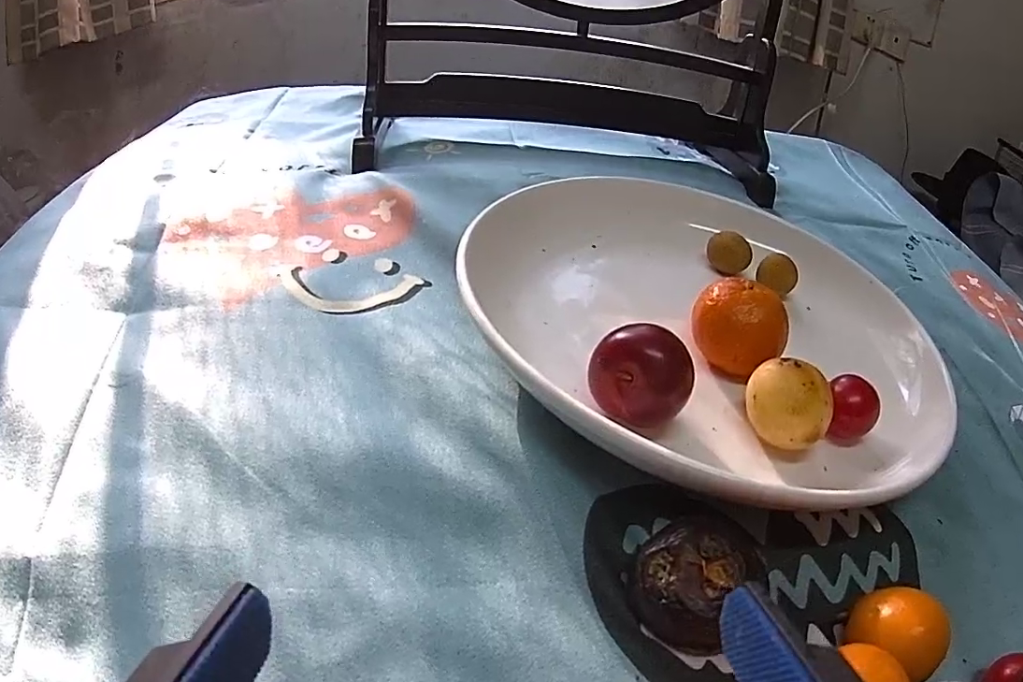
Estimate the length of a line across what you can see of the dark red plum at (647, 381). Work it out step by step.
Physical size ≈ 3.9 cm
Edge pixels: (603, 337), (678, 412)
Size in pixels = √((678 - 603)² + (412 - 337)²) = 106 px
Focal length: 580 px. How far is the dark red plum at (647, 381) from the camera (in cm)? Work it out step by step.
Depth = focal length × physical size / size in pixels = 580 × 3.9 / 106 = 21.3 cm
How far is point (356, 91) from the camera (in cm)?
55.8
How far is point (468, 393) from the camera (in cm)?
22.8
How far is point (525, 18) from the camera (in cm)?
87.7
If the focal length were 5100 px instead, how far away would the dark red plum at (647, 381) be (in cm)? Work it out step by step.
Depth = focal length × physical size / size in pixels = 5100 × 3.9 / 106 = 187.6 cm
